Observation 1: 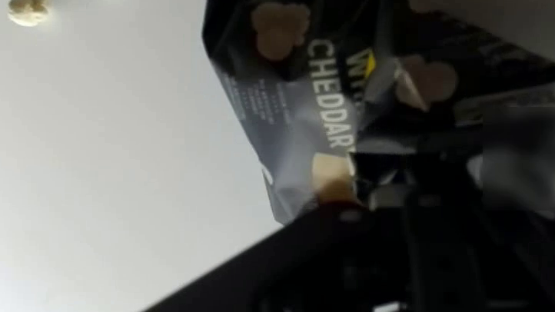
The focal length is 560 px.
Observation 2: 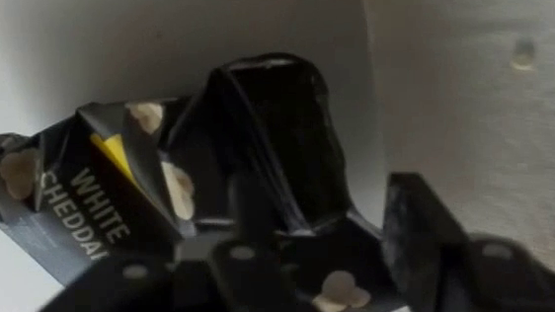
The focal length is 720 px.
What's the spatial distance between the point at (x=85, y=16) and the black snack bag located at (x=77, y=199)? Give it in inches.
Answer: around 3.0 inches
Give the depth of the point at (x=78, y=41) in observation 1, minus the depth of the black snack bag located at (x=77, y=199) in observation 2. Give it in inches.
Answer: 1.5 inches
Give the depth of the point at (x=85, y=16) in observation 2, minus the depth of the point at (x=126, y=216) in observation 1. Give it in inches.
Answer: -2.2 inches
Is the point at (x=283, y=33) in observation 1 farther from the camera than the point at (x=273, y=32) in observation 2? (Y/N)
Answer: N
